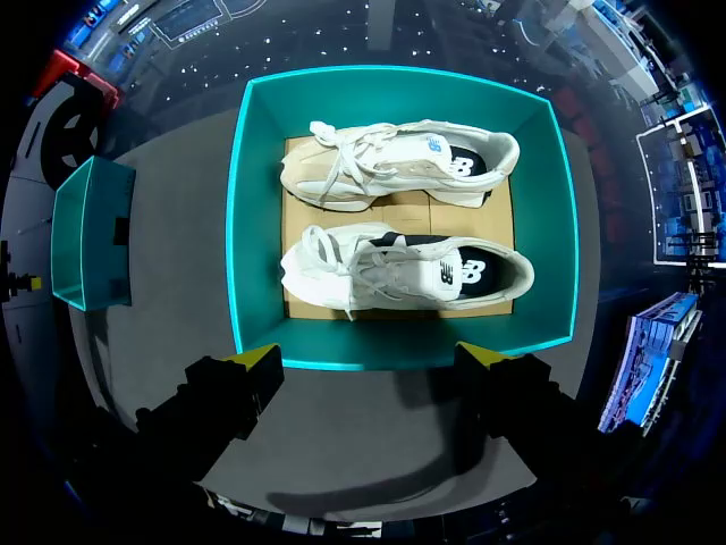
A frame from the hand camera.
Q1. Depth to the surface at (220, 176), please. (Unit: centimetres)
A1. About 32.9 cm.

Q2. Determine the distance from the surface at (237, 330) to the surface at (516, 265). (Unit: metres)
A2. Around 0.291 m, point to point.

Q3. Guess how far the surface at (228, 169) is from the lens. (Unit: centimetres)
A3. 32.9 cm.

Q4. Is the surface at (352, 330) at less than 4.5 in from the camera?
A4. No

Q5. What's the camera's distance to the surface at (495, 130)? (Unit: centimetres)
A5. Maybe 28.8 cm.

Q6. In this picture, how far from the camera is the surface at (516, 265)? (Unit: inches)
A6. It's about 9.0 in away.

